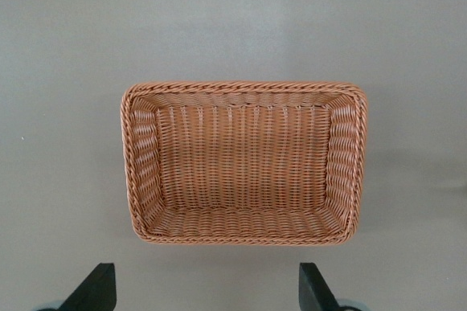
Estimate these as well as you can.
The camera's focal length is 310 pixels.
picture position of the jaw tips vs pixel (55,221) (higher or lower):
lower
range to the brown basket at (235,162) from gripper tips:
344mm
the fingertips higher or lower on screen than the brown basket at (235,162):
lower
